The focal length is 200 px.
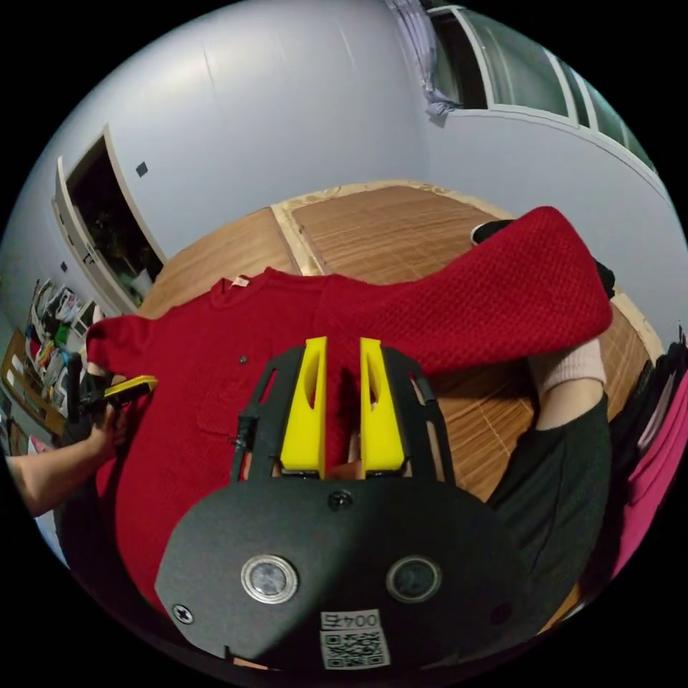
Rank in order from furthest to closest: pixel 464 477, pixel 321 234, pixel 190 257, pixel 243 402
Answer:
1. pixel 190 257
2. pixel 321 234
3. pixel 243 402
4. pixel 464 477

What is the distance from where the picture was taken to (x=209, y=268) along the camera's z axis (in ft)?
2.02

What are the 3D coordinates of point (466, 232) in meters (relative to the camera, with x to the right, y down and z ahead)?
(0.348, -0.333, 0.452)

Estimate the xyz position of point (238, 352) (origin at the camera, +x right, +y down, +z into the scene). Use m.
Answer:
(-0.182, 0.005, 0.311)

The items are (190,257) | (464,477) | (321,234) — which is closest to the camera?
(464,477)

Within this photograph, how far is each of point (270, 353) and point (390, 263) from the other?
299mm

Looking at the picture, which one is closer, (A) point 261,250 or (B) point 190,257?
(A) point 261,250

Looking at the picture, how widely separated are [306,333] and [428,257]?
1.023 ft

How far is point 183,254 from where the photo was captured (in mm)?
915

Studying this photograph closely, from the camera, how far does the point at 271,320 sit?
13.29 inches

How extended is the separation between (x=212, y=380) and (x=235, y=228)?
1012 mm

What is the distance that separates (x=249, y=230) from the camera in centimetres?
78.3

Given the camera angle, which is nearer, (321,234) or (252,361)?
(252,361)

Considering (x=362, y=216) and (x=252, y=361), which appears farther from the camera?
(x=362, y=216)

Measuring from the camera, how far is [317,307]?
1.053 feet

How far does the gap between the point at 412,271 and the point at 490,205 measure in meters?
0.73

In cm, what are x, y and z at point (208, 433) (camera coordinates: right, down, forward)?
(-19.6, 12.1, 23.0)

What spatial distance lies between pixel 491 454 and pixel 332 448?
0.18 metres

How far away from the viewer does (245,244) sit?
66.1 cm

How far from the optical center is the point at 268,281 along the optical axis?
1.349 ft

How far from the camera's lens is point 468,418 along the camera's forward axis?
0.648 feet

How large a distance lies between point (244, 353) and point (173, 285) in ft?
2.36

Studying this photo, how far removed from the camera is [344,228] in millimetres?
555
